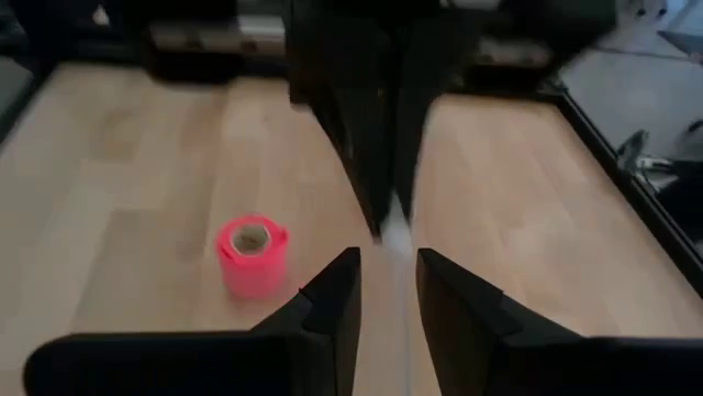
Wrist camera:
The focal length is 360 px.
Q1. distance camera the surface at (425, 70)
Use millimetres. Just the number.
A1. 128

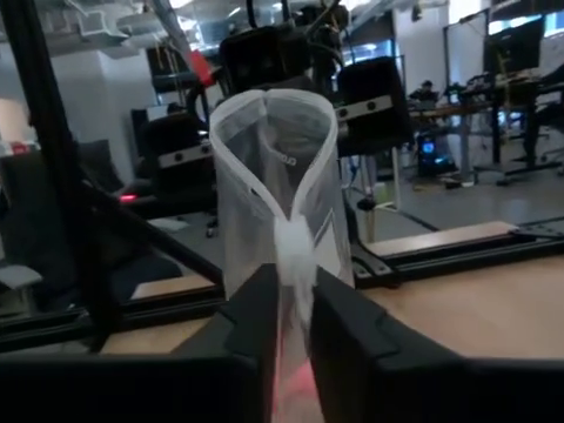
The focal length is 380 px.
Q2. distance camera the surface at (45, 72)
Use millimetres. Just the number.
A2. 476

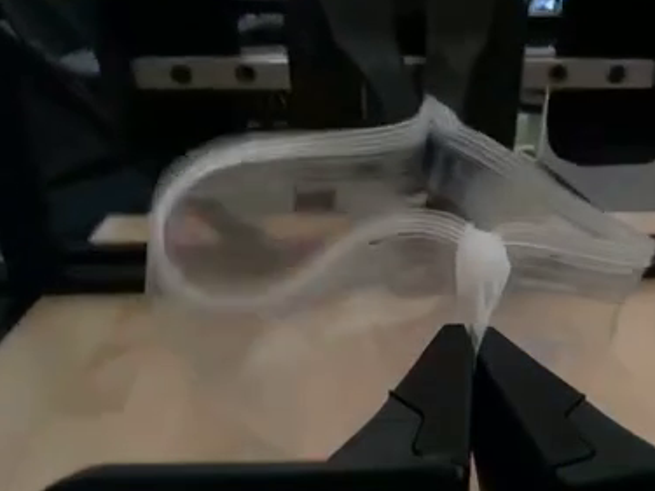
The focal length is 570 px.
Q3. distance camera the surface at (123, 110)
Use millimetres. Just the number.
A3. 192

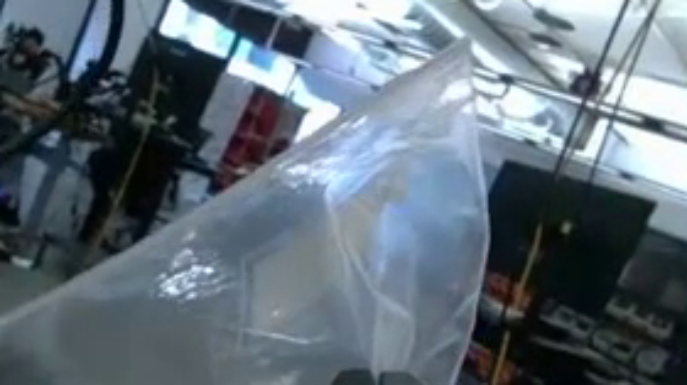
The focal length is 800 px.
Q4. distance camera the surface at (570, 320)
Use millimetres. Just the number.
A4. 2703

